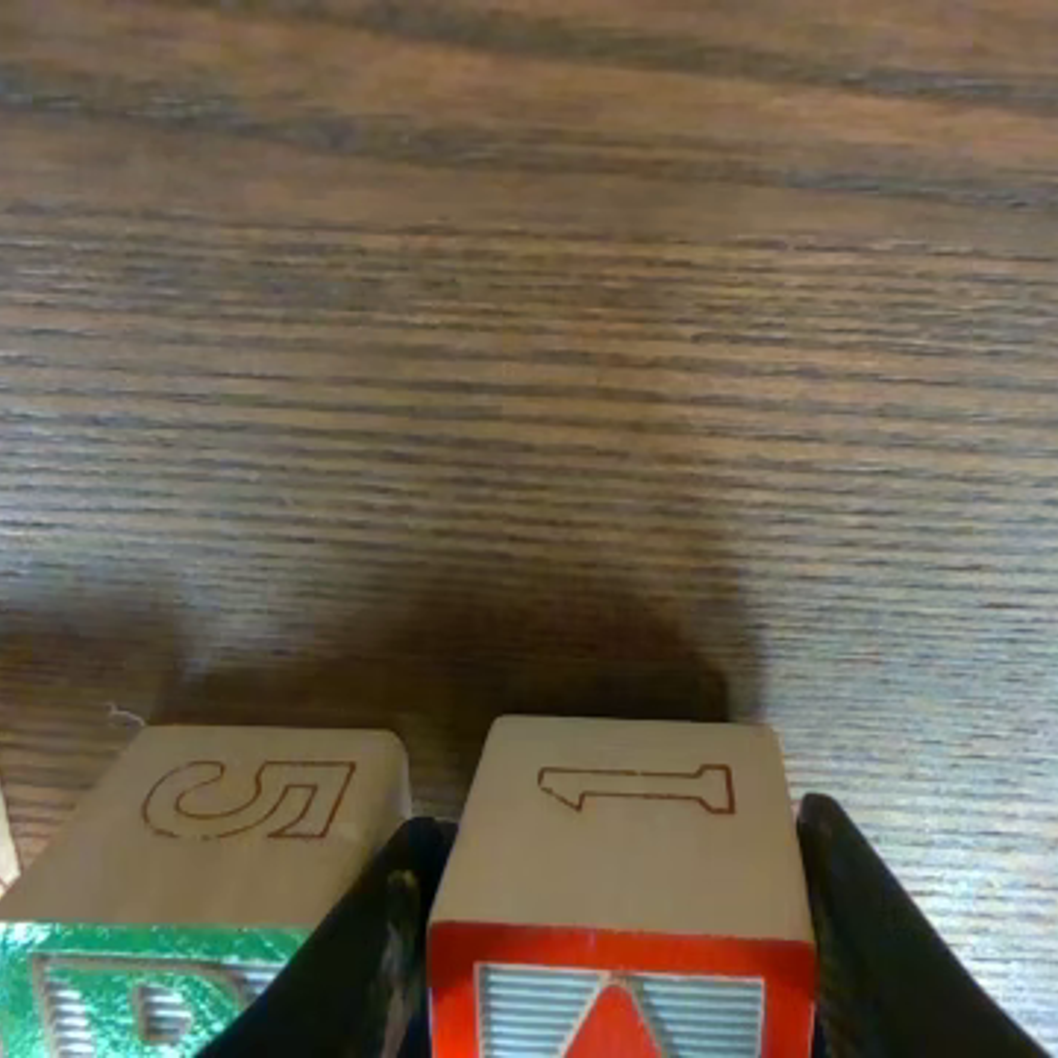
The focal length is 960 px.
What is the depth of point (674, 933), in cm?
7.3
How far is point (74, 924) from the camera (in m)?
0.081
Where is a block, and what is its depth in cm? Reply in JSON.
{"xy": [618, 930], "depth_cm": 7.3}
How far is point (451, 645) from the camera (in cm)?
10.3
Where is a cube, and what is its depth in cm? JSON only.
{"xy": [233, 821], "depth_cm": 9.3}
